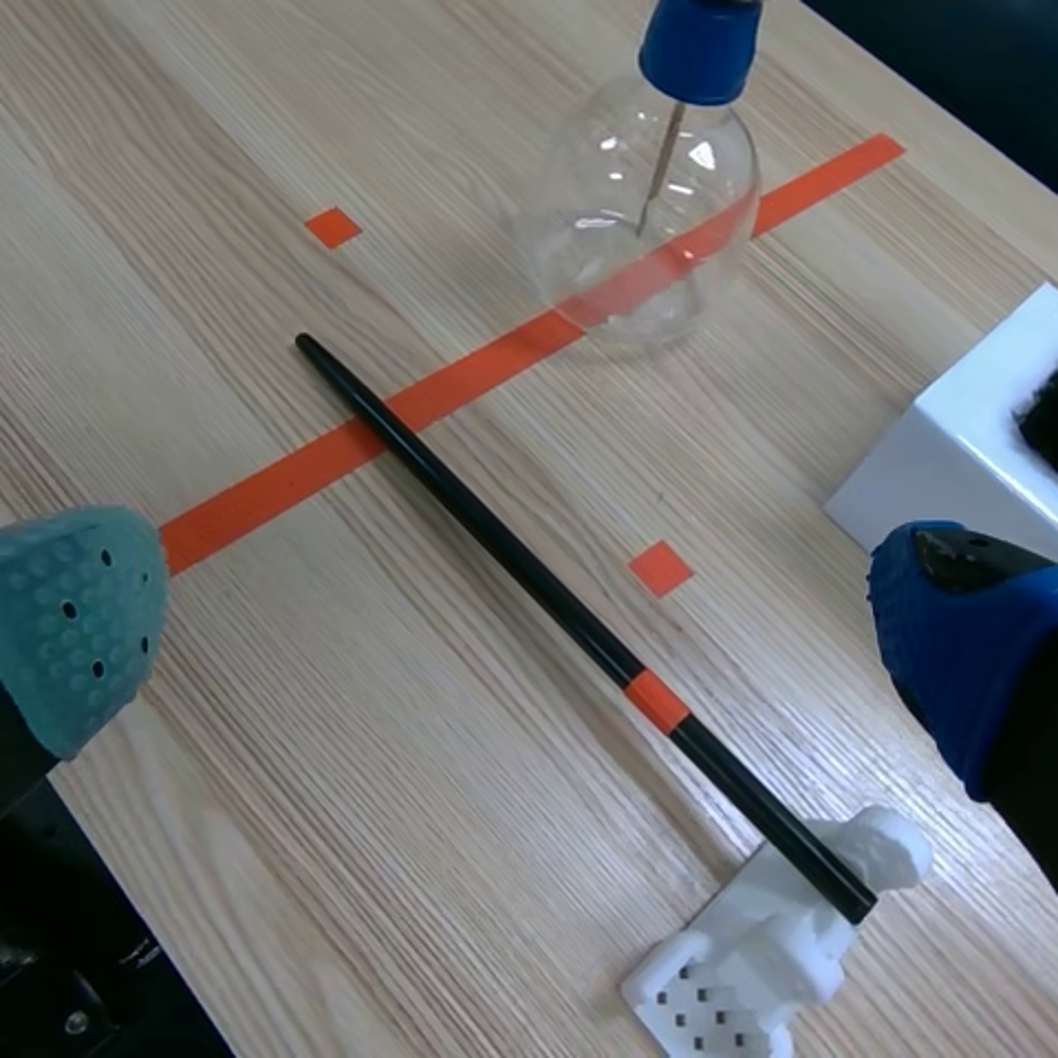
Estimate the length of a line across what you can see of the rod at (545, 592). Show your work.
Actual size ≈ 29.6 cm
Edge pixels: (295, 342), (867, 914)
Apparent size = √((867 - 295)² + (914 - 342)²) = 809 px
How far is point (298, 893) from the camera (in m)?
0.258
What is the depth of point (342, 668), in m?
0.295
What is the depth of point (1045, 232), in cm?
50.6
